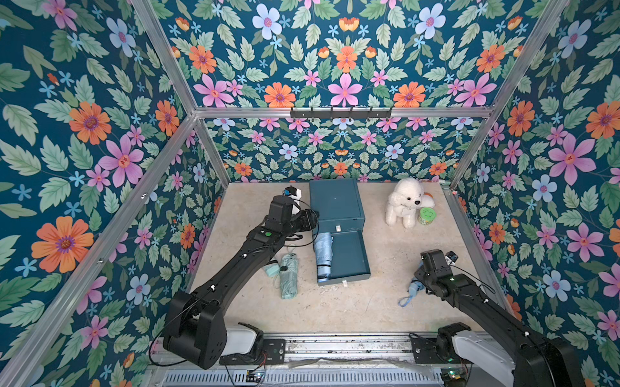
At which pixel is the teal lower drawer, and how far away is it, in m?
(350, 261), 0.877 m
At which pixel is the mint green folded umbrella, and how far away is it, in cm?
(289, 263), 88.8 cm
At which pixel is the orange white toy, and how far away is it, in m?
(428, 201), 1.093 m
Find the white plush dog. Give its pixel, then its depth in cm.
(402, 203), 96.1 cm
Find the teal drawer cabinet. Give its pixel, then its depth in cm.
(338, 204), 85.8 cm
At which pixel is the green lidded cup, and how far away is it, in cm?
(426, 215), 104.0 cm
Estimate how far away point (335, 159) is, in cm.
115.4
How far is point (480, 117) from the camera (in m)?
0.951
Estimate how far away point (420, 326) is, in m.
0.804
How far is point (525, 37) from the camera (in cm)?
76.8
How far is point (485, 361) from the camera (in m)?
0.541
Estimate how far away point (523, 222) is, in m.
0.831
